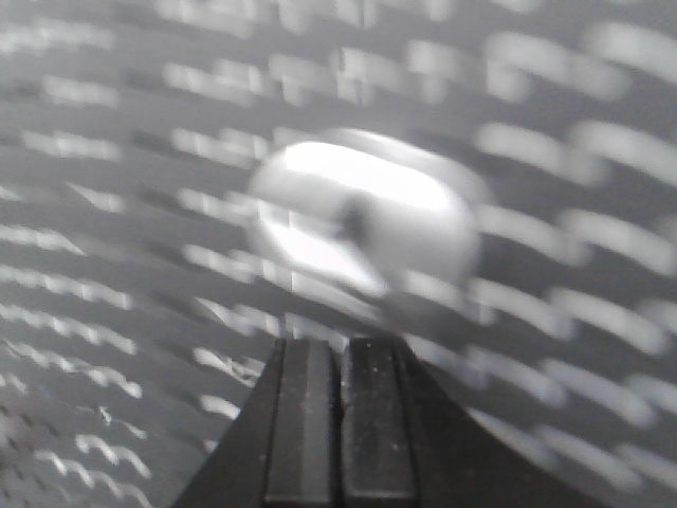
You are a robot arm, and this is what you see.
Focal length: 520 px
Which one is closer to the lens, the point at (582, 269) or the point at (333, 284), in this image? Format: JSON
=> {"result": "point at (582, 269)"}
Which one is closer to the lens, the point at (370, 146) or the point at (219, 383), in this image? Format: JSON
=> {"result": "point at (370, 146)"}
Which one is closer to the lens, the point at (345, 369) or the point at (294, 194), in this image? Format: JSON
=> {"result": "point at (345, 369)"}
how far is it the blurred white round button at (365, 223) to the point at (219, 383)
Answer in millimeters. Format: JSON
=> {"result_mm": 79}
